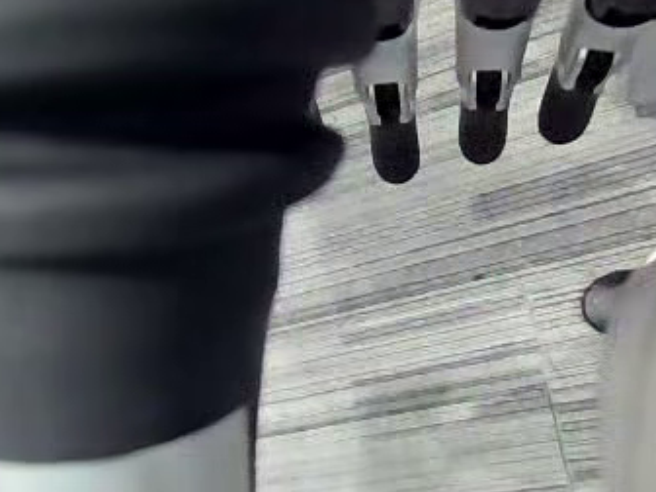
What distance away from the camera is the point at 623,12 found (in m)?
0.10

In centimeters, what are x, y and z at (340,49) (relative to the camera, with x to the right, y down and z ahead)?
(0.2, -2.0, 6.3)

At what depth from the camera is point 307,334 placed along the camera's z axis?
723mm

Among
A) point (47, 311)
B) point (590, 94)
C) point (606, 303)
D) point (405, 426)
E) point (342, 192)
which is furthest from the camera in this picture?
point (342, 192)

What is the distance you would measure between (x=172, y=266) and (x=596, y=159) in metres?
0.61

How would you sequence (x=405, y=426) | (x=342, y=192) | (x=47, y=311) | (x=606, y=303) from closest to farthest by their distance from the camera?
(x=47, y=311) → (x=606, y=303) → (x=405, y=426) → (x=342, y=192)

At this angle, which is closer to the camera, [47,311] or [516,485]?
[47,311]

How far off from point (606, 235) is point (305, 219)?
35.2 cm

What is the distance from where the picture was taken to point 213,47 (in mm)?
53

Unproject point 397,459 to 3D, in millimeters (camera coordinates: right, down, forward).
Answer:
(78, 243, 647)

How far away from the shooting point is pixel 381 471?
0.66m

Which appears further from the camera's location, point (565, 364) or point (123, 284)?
point (565, 364)

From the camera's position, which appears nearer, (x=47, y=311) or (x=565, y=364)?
(x=47, y=311)

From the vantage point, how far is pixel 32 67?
49mm

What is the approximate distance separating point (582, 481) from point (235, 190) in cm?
61.2

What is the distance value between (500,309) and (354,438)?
230mm

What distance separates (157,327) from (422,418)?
622mm

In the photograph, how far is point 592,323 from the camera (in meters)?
0.57

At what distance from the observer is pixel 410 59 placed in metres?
0.14

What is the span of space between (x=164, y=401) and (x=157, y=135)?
0.03 meters

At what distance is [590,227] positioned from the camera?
58.1 centimetres

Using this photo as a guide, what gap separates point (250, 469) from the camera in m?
0.07

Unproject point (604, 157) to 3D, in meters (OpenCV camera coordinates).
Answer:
(0.282, -0.092, 0.584)
